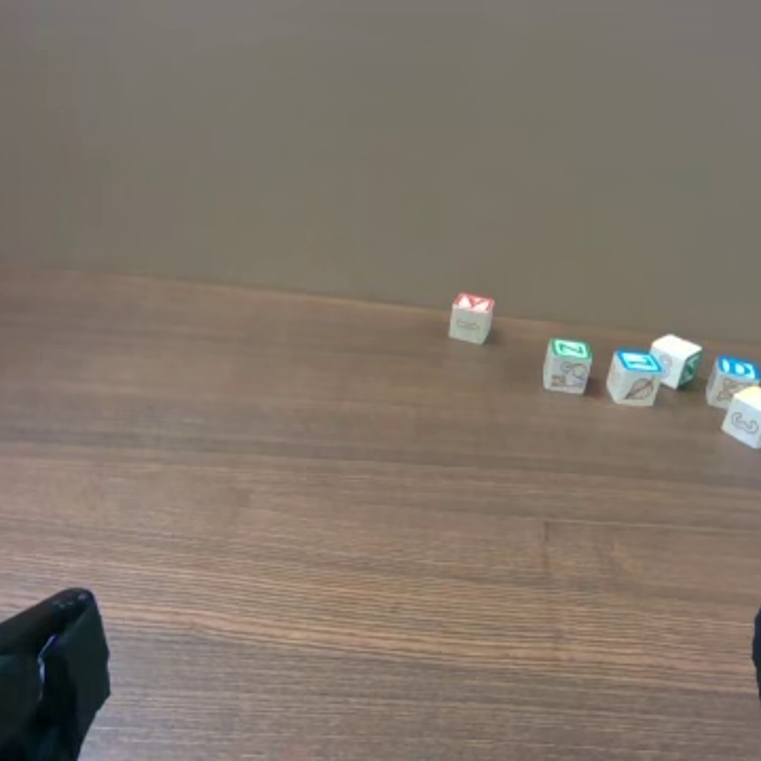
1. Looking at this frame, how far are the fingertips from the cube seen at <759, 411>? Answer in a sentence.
Distance from the claw tips to the cube seen at <759, 411> is estimated at 43.7 cm.
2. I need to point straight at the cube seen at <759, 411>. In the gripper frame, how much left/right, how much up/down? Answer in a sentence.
It's 21.8 cm right and 15.4 cm down in the gripper's frame.
